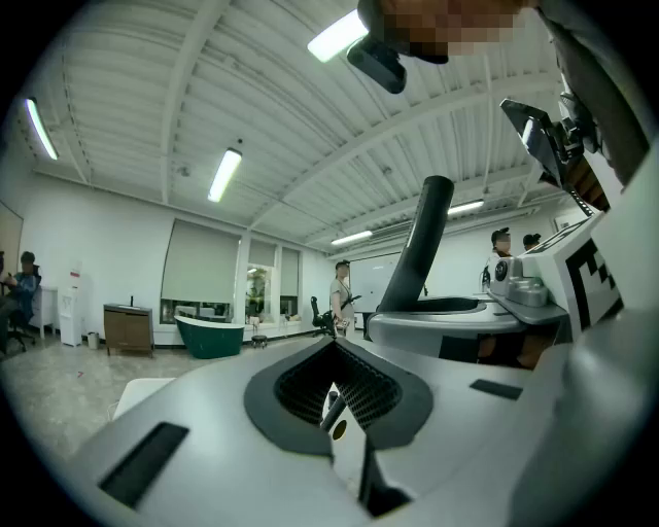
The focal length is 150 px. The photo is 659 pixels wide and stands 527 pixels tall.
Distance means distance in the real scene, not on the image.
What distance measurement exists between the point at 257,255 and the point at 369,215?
9.332ft

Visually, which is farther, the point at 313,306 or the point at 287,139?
the point at 313,306

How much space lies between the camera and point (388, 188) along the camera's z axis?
248.9cm

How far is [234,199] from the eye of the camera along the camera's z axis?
2543 mm

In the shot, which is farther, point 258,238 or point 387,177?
point 258,238

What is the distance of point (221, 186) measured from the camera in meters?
1.70

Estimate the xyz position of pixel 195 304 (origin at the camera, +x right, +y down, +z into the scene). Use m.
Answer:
(-2.734, 0.852, 2.453)

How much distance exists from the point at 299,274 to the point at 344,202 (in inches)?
102.96

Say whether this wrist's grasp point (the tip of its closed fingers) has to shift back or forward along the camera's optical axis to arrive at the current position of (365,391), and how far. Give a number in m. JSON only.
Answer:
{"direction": "back", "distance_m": 0.029}

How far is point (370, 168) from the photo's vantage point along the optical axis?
2.04 meters

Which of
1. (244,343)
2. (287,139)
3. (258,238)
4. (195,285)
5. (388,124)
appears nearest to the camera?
(388,124)

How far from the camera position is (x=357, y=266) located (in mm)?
2536

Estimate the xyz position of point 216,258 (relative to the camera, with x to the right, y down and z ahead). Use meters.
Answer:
(-2.502, -0.059, 2.921)

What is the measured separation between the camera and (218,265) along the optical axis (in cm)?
294.6

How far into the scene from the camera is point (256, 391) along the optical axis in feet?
0.21

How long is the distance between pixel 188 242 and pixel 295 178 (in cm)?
250.7

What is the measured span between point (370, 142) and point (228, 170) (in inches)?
64.92

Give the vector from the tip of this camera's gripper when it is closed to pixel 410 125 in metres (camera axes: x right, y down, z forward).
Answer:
(0.789, -1.450, 1.069)

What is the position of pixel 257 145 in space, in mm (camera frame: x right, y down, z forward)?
(-912, -1430, 1542)

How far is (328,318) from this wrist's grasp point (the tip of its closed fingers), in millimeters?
2036

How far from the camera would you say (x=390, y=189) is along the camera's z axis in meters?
2.52

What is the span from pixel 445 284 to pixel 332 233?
3239 millimetres

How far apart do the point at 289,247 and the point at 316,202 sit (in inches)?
77.90

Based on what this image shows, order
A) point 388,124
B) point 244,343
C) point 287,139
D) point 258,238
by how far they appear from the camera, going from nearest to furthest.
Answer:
point 388,124 → point 287,139 → point 244,343 → point 258,238

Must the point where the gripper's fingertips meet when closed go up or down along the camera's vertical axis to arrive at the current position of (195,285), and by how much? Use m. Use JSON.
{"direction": "down", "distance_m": 0.429}

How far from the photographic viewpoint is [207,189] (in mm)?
2156
